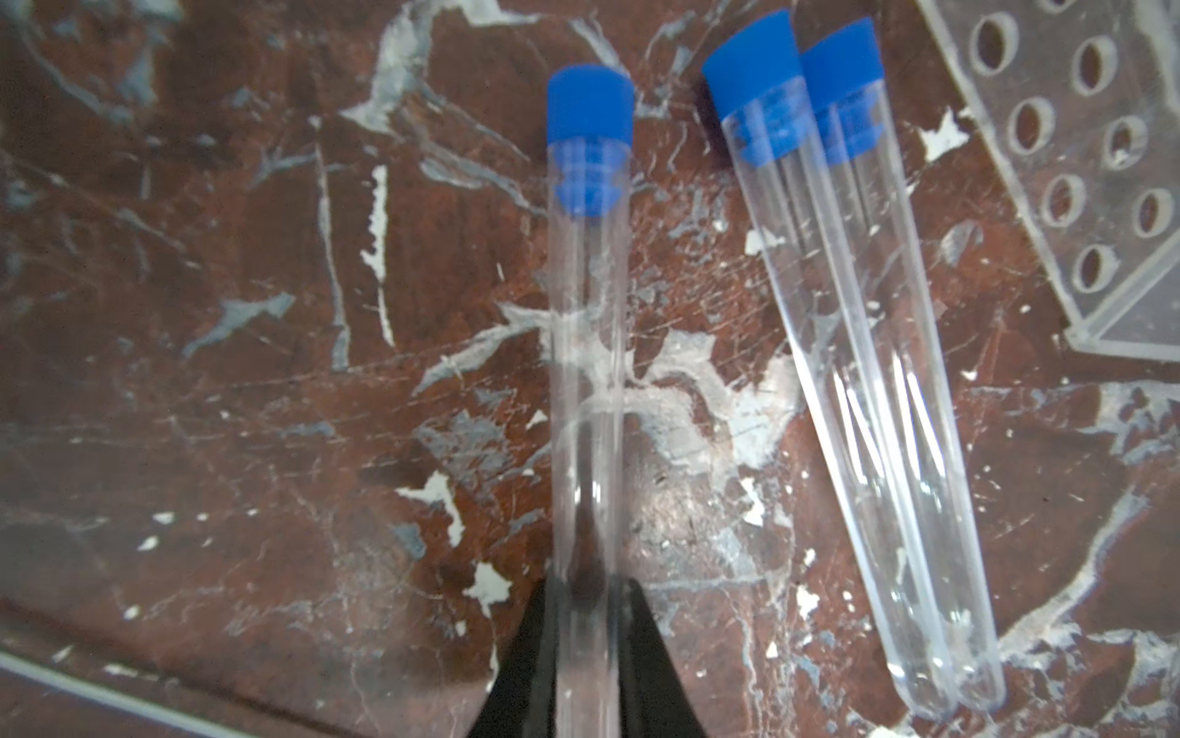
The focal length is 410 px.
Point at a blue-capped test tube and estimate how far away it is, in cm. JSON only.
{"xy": [751, 70], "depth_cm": 7.4}
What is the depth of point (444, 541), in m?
0.092
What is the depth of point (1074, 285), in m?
0.105
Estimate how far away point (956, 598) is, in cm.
11.7
